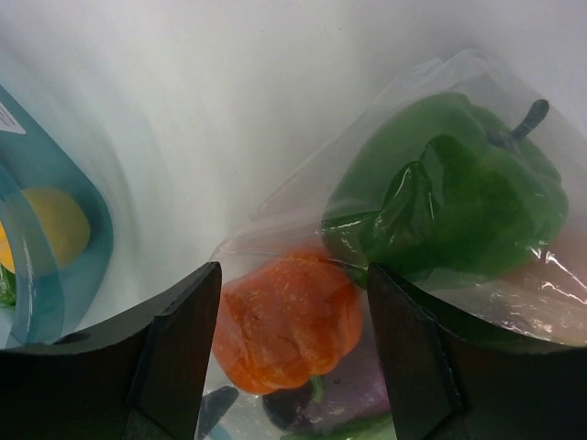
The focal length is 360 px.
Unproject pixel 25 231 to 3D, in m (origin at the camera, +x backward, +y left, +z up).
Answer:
(-0.185, 0.142, -0.004)

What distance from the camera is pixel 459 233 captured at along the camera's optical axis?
13.0 centimetres

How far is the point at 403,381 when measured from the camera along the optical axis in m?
0.102

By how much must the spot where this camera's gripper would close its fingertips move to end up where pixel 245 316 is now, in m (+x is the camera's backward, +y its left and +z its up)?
(-0.004, 0.020, -0.020)

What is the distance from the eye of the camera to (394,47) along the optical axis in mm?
181

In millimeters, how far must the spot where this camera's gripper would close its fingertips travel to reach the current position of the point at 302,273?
4

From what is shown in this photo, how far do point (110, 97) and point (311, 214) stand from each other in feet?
0.549

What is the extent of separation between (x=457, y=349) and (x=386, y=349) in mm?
56

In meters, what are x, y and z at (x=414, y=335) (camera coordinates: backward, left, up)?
(-0.092, -0.030, -0.029)

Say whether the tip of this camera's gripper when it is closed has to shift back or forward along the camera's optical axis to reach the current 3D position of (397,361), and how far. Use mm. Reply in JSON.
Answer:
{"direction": "back", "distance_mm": 42}

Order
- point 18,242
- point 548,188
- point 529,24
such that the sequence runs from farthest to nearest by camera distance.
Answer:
1. point 18,242
2. point 529,24
3. point 548,188

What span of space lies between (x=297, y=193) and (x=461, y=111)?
10.8 cm

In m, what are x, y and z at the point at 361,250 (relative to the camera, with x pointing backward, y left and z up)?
(-0.146, -0.026, -0.011)

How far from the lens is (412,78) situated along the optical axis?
7.12 inches

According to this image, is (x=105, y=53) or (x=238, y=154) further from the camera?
(x=105, y=53)

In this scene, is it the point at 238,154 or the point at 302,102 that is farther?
the point at 238,154

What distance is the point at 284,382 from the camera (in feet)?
0.502

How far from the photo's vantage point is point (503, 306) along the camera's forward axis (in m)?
0.163

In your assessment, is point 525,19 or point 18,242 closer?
point 525,19

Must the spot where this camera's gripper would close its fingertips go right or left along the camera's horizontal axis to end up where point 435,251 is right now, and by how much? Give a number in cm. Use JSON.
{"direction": "right", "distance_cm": 5.4}

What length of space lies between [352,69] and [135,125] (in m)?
0.154

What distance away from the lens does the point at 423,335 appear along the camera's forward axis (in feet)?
0.279

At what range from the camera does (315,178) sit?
20.9 centimetres

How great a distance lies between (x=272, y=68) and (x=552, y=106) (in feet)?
0.467

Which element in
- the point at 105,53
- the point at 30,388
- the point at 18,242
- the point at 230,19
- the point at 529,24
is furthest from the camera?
the point at 105,53

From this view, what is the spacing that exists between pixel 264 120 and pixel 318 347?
133mm

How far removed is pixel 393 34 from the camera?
180mm
